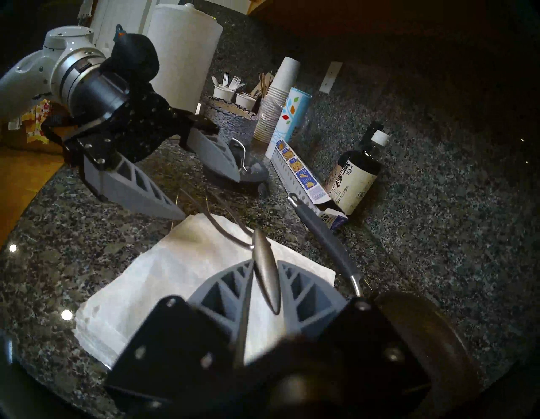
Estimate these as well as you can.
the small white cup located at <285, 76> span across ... 7 centimetres
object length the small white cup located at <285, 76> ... 11 centimetres
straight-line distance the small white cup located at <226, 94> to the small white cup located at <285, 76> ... 29 centimetres
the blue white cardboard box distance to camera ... 43 centimetres
